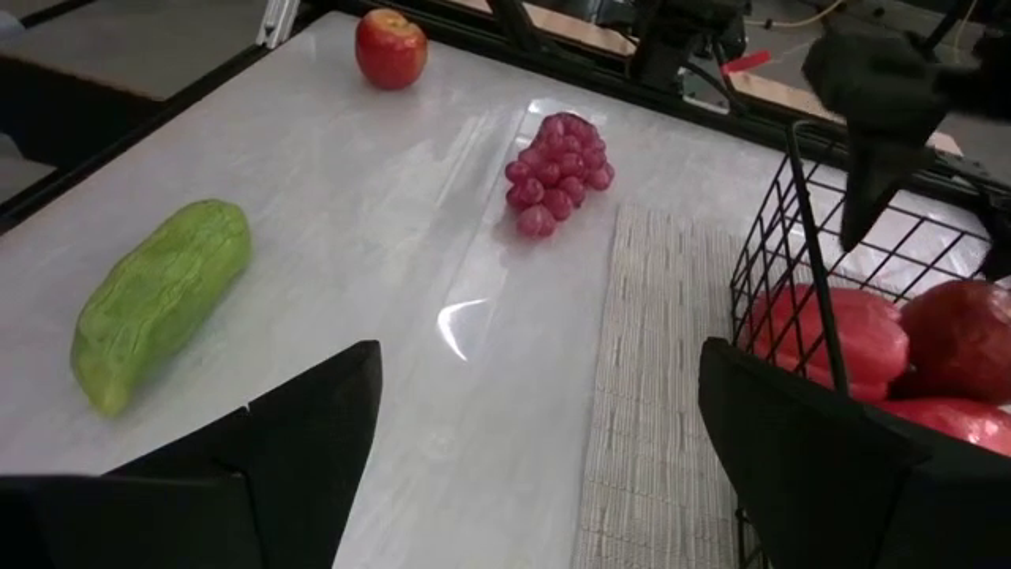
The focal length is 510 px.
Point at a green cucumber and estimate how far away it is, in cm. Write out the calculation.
Pixel: (155, 297)
Opposite edges: (78, 379), (241, 211)
Apparent size = √((241 − 78)² + (379 − 211)²) = 234 px
True size ≈ 11.5 cm
Distance from the camera = focal length × true size / apparent size = 510 × 11.5 / 234 = 25.1 cm
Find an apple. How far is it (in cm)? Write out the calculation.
Pixel: (390, 41)
Opposite edges: (356, 48), (425, 48)
Apparent size = 425 − 356 = 69 px
True size ≈ 6.0 cm
Distance from the camera = focal length × true size / apparent size = 510 × 6.0 / 69 = 44.3 cm
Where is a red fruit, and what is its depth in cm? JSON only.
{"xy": [956, 318], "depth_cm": 29.0}
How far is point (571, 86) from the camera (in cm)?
55.2
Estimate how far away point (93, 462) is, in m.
0.229
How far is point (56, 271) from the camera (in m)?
0.288
